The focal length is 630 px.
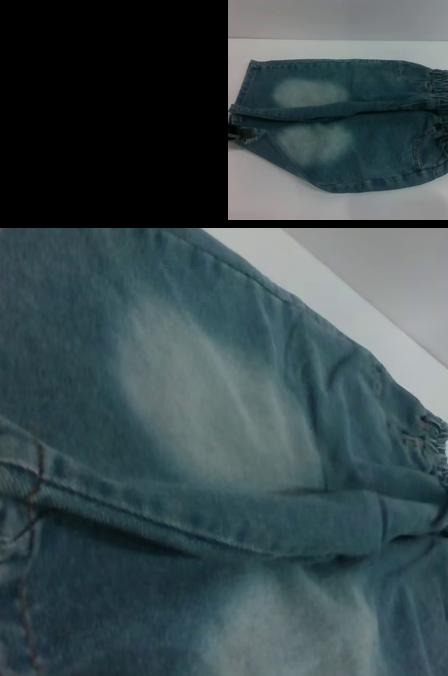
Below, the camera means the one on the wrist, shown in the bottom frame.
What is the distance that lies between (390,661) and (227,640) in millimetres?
143

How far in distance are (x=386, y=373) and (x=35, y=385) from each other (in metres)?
0.39

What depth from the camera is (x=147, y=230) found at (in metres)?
0.30

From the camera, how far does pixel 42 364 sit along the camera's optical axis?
21.6 centimetres

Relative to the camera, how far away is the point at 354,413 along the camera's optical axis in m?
0.45

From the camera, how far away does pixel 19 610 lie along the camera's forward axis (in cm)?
17.6

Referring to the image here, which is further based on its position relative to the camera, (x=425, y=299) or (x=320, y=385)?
(x=425, y=299)

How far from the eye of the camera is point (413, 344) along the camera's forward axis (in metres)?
0.70

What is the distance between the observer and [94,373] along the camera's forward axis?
0.24 m

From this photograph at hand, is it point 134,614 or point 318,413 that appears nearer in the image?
point 134,614

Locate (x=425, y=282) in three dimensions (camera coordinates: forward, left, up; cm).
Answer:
(59.3, -18.5, 15.6)

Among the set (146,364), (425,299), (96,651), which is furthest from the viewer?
(425,299)

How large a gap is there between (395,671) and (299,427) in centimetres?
14.4

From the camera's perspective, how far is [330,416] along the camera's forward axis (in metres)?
0.41

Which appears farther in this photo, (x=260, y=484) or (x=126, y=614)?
(x=260, y=484)

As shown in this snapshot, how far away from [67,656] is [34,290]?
12.6 centimetres

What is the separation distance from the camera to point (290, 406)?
376 mm

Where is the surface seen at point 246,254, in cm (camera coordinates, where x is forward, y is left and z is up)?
(42.1, -1.5, 13.2)

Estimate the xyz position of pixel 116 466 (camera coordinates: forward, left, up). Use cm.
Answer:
(23.0, 4.0, -0.5)

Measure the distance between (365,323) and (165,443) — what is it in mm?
379

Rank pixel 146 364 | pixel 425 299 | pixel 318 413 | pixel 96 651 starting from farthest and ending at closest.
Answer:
pixel 425 299, pixel 318 413, pixel 146 364, pixel 96 651

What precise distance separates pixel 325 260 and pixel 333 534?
0.33 metres

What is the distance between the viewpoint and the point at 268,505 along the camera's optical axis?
250 mm
